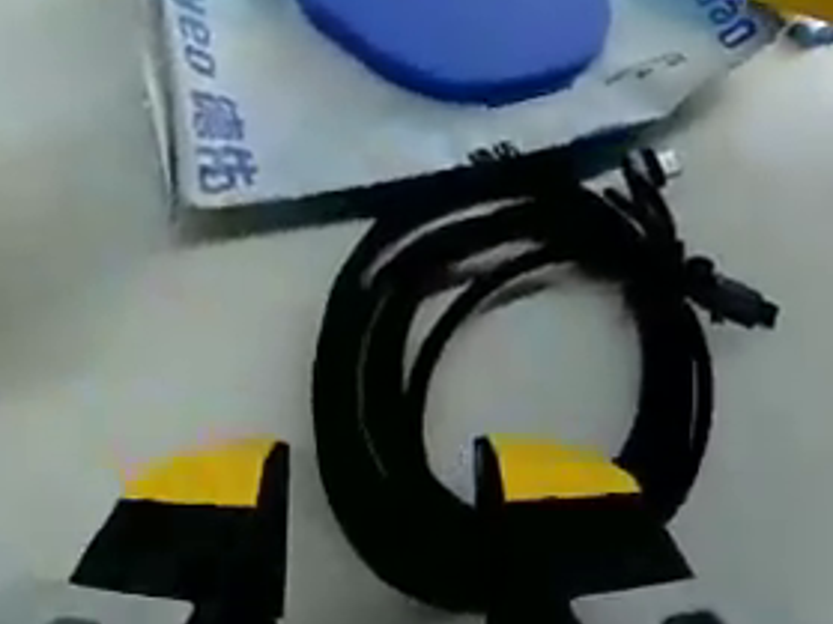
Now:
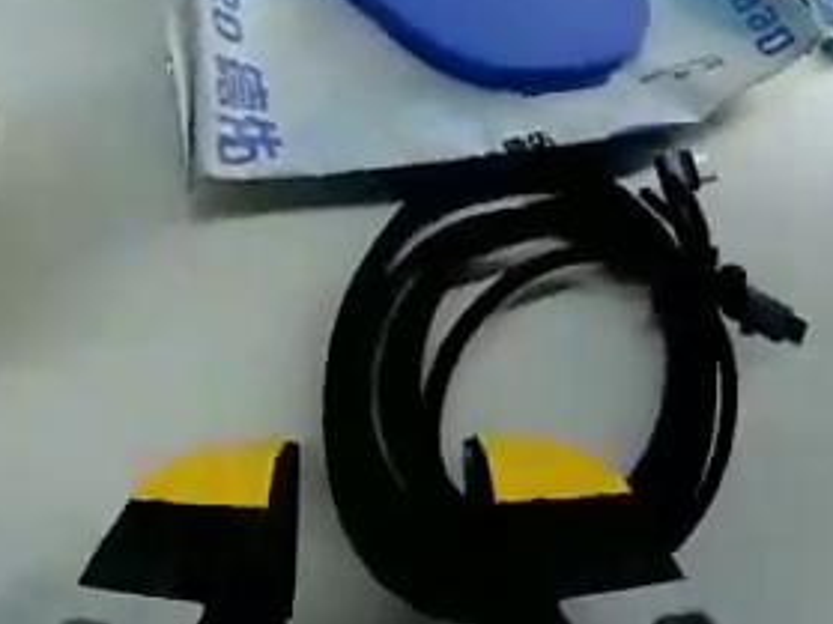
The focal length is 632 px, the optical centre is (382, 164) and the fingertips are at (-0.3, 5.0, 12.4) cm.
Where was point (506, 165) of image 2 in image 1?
[473, 176]
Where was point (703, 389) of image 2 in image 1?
[679, 378]
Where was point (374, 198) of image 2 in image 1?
[347, 217]
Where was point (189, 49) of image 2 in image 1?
[165, 86]
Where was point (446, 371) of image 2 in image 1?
[425, 377]
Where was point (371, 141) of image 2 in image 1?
[344, 162]
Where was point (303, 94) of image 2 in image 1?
[276, 122]
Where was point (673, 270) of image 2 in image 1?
[643, 265]
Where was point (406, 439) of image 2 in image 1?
[391, 442]
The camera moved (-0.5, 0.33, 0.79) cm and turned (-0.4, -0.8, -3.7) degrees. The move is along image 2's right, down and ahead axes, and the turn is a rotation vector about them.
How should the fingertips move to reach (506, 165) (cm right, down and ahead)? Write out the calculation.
Match in image 1: (473, 176)
Lens distortion: small
Corrected for the turn = (473, 176) rotated by (0.4, 0.8, 3.7) degrees = (481, 178)
Parallax in x = 481 - 506 = -25 px
Pixels from centre = 481 - 382 = 99 px
Depth = (focal length * move right - pixels from centre * move ahead) / parallax = (632 * (-0.5) - 99 * 0.79) / (-25) = (-316 - 78.21) / (-25) = -394.21 / (-25) = 15.8 cm
Right of the camera = (x - centre x) * depth / focal length = (506 - 382) * 15.8 / 632 = 3.1 cm
Down from the camera = (y - centre y) * depth / focal length = (165 - 164) * 15.8 / 632 = 0.0 cm
From the fingertips = (right, down, depth) - fingertips = (3.1, 0.0, 15.8) - (-0.3, 5.0, 12.4) = (3.4, -5.0, 3.4) cm
Would the fingertips close on that exact spot? no
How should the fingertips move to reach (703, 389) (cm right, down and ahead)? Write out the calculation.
Match in image 1: (679, 378)
Lens distortion: too large to triangulate
Depth ≈ 13.6 cm
Right of the camera ≈ 8.0 cm
Down from the camera ≈ 5.6 cm
From the fingertips = (right, down, depth) - fingertips = (8.0, 5.6, 13.6) - (-0.3, 5.0, 12.4) = (8.3, 0.6, 1.2) cm
Would the fingertips close on that exact spot? no
